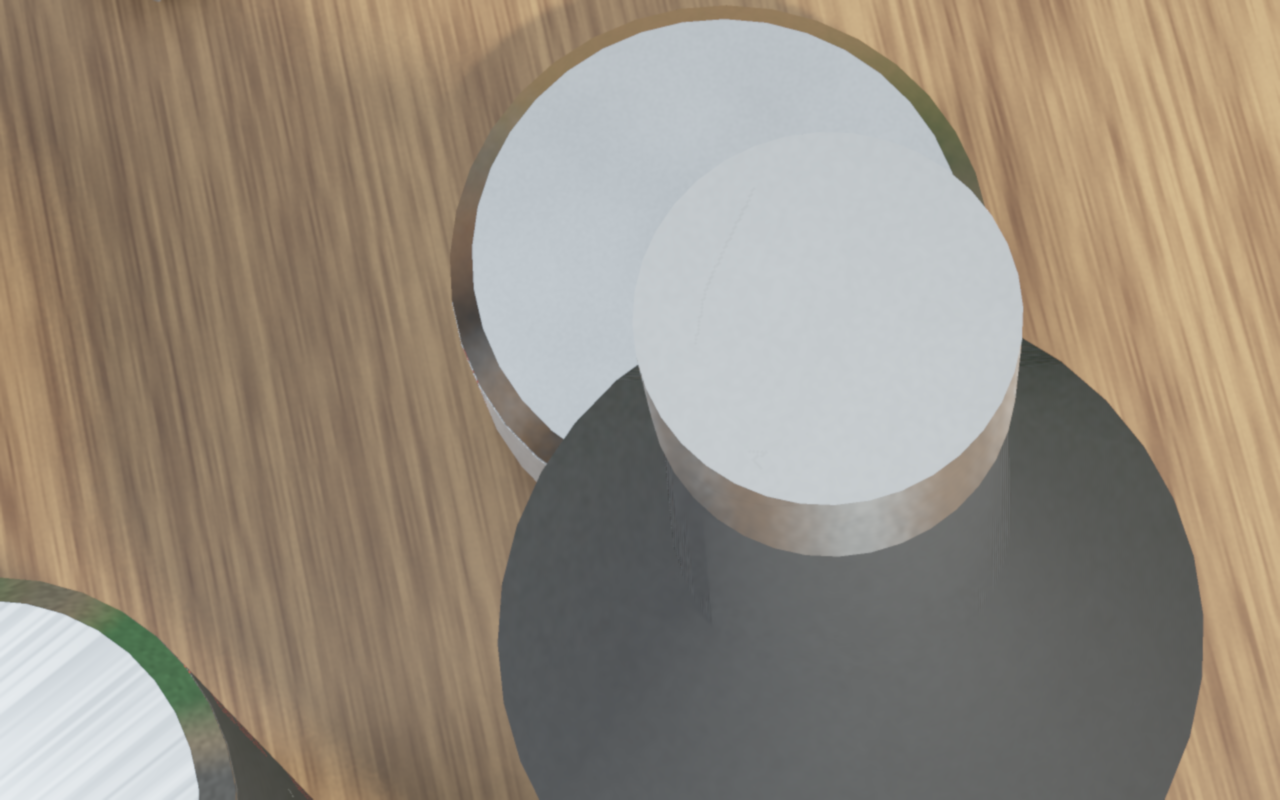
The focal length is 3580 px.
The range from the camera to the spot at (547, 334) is 21.9 inches.
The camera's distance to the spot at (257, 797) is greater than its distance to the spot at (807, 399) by 7.8 inches.
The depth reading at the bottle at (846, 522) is 10.9 inches.
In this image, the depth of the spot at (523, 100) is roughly 22.4 inches.
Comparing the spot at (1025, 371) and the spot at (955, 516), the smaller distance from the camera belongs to the spot at (955, 516).
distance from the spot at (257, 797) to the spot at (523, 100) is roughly 5.6 inches
